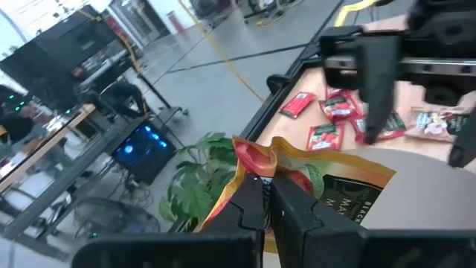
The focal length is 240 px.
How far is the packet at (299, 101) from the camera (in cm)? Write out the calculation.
Actual size ~ 7.6 cm
Endpoints: (286, 115), (309, 92)
Apparent size = sqrt((309 - 286)**2 + (115 - 92)**2) = 33 px
Depth = focal length * actual size / apparent size = 240 * 7.6 / 33 = 55.3 cm
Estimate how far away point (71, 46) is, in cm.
239.1
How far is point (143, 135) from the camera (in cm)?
252.7
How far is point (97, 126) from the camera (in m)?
2.678
